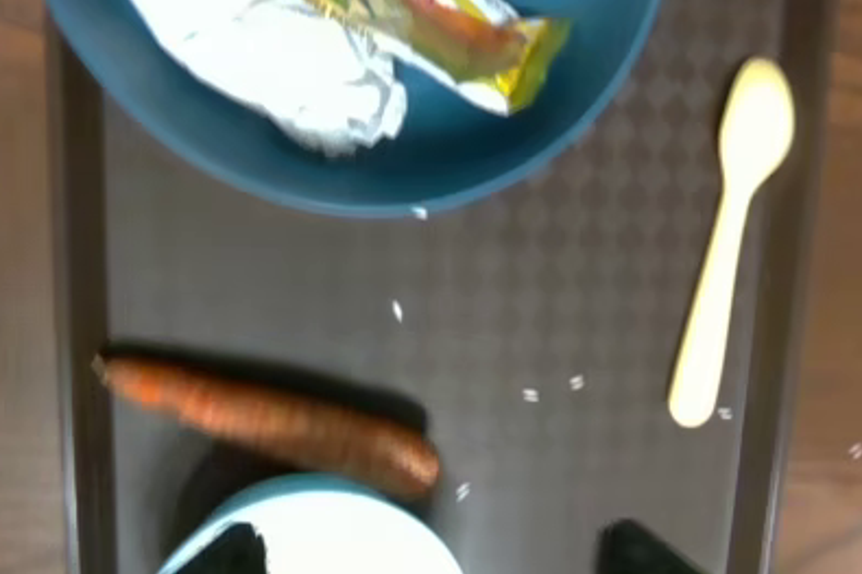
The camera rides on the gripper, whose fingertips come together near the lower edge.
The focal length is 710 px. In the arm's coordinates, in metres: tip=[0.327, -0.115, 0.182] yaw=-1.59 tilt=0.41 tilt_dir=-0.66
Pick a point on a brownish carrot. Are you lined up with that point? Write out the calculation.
Brownish carrot: pixel (297, 428)
Where the gripper would land: (303, 330)
Offset right in the picture ~ -0.004 m
Offset up in the picture ~ -0.033 m
Picture right, in the arm's axes = (cos(yaw), sin(yaw)) = (cos(-1.59), sin(-1.59)) = (-0.019, -1.000)
Picture up, in the arm's axes = (-sin(yaw), cos(yaw)) = (1.000, -0.019)
Move = offset right * picture right + offset up * picture up = -0.004 * (-0.019, -1.000) + (-0.033) * (1.000, -0.019) = (-0.033, 0.005) m
Goal = tip + move = (0.327, -0.115) + (-0.033, 0.005) = (0.294, -0.110) m
Length of the move = sqrt((-0.033)**2 + 0.005**2) = 0.033 m
Lined up (within 0.02 m)? 0.033 >= 0.02, so no
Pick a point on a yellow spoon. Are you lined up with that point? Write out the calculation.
Yellow spoon: pixel (758, 118)
Where the gripper would land: (303, 330)
Offset right in the picture ~ 0.189 m
Offset up in the picture ~ 0.086 m
Picture right, in the arm's axes = (cos(yaw), sin(yaw)) = (cos(-1.59), sin(-1.59)) = (-0.019, -1.000)
Picture up, in the arm's axes = (-sin(yaw), cos(yaw)) = (1.000, -0.019)
Move = offset right * picture right + offset up * picture up = 0.189 * (-0.019, -1.000) + 0.086 * (1.000, -0.019) = (0.082, -0.191) m
Goal = tip + move = (0.327, -0.115) + (0.082, -0.191) = (0.409, -0.306) m
Length of the move = sqrt(0.082**2 + (-0.191)**2) = 0.208 m
Lined up (within 0.02 m)? 0.208 >= 0.02, so no
